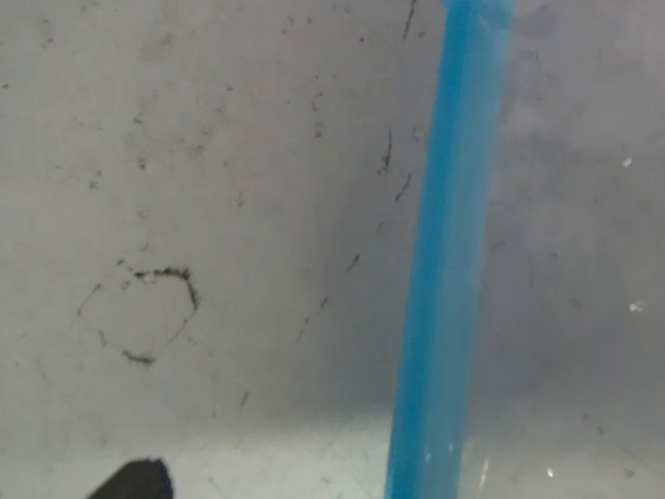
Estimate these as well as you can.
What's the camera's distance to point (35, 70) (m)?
0.148 m.
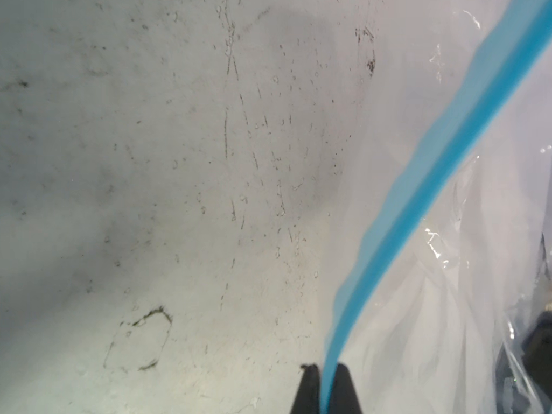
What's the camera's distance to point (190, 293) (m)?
0.159 m.
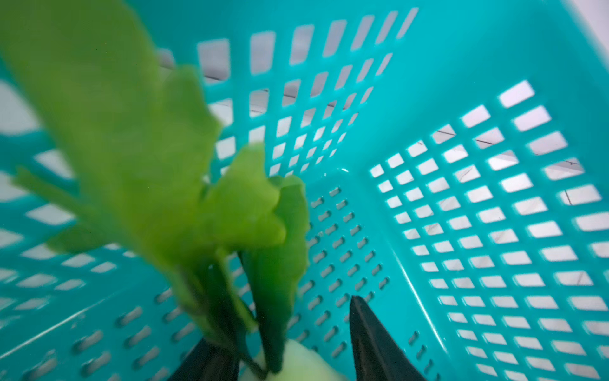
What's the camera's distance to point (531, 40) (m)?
0.075 m.
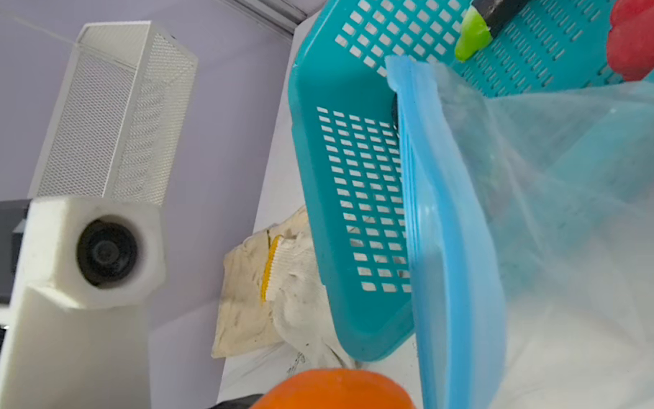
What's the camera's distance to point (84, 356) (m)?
0.169 m.
